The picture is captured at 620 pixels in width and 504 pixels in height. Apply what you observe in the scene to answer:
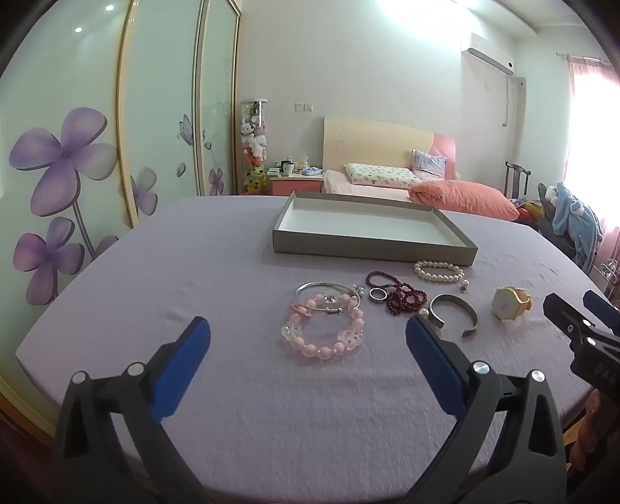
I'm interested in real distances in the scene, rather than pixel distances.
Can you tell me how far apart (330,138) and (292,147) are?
0.385 meters

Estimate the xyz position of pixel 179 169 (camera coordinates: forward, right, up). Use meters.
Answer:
(1.197, -0.768, 0.497)

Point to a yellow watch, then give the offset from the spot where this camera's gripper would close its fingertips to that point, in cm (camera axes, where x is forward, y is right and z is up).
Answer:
[510, 302], offset (7.9, 24.6, -2.6)

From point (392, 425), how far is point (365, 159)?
7.772 feet

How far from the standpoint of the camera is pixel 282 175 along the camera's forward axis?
2046mm

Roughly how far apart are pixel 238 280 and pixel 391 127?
7.774 feet

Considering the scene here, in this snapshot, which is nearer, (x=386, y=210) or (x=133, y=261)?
(x=133, y=261)

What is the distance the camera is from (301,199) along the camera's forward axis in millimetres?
509

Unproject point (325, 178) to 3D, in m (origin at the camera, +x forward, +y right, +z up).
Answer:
(2.046, 0.148, 0.667)

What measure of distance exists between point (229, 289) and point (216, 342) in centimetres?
8.2

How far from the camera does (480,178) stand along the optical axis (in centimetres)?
231.4

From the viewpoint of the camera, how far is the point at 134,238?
1.213 feet

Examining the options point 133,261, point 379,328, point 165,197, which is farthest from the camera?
point 165,197

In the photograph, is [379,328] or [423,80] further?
[423,80]

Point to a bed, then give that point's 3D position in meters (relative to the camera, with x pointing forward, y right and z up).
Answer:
(374, 145), at (2.132, 0.654, 1.068)

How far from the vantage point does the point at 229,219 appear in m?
0.455

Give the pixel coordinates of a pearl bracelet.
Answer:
[440, 271]

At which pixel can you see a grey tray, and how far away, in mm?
(372, 247), 328 mm

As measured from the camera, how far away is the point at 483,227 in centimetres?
50.5

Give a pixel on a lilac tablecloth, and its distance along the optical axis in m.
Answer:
(233, 388), 0.161 m

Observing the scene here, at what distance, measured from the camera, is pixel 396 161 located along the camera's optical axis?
219.6 cm

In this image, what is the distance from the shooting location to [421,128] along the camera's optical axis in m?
2.081

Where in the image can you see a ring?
[376, 293]
